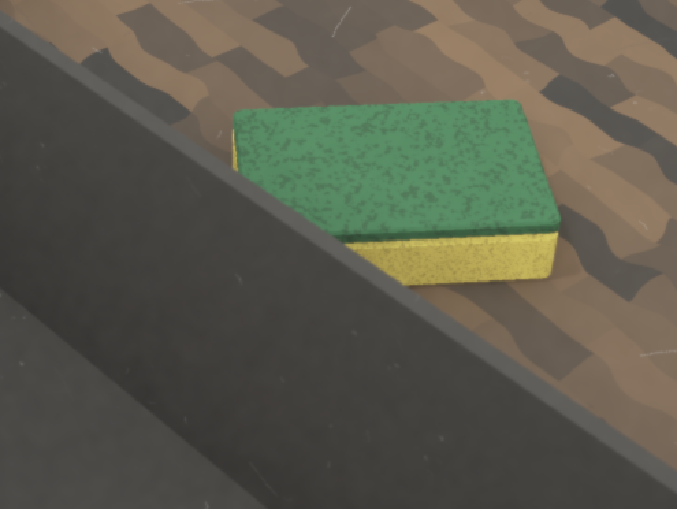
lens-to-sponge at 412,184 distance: 54.7 cm
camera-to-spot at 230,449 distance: 47.1 cm
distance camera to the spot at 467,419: 37.6 cm
